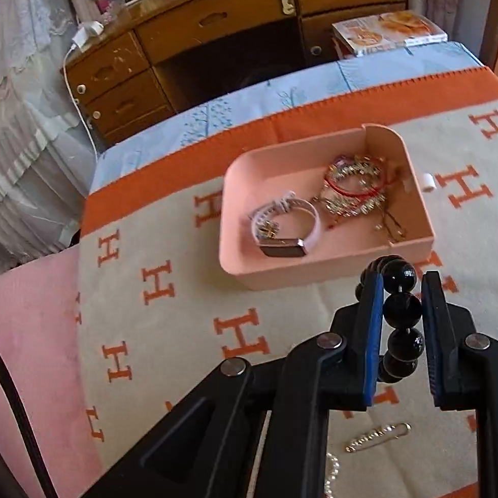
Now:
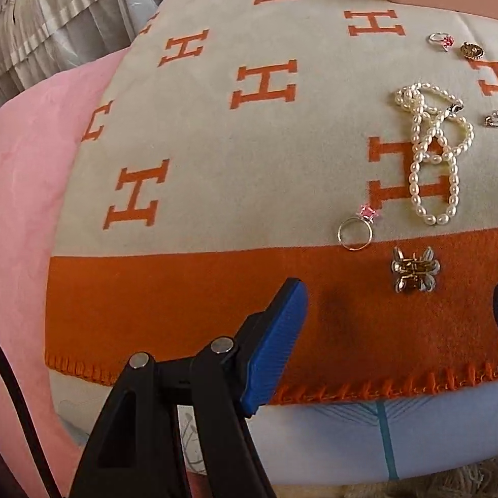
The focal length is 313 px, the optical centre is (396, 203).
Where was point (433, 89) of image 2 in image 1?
hidden
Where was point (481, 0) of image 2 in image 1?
[335, 271]
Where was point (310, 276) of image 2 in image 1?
out of view
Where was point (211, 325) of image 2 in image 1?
out of view
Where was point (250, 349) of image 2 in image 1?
on the gripper
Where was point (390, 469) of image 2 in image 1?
out of view
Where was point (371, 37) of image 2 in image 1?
hidden
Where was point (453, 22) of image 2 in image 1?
[312, 310]
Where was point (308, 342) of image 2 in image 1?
out of view
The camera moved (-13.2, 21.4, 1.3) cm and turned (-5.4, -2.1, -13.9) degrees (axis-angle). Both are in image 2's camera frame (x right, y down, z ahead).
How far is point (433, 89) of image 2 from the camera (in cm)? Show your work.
In image 1: hidden, so can't triangulate
Estimated depth ≈ 19.8 cm
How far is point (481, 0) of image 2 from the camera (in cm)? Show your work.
In image 1: (335, 271)
Lens distortion: too large to triangulate
Estimated depth ≈ 24.5 cm
